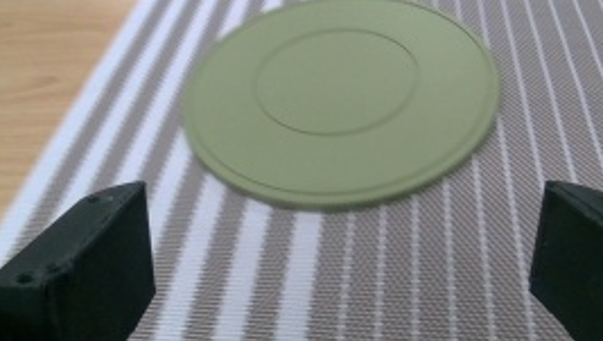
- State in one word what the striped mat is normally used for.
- Dining
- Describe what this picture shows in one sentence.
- A flat, round, olive-green disc like a plate or lid rests on a grey and white striped mat on a wooden surface, with two dark gripper fingers at the sides of the view.
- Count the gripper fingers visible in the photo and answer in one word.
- Two
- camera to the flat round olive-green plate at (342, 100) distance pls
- 0.243 m.
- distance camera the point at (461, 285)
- 0.178 m.
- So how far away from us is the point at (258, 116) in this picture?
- 0.244 m.
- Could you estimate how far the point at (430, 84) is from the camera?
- 0.243 m.
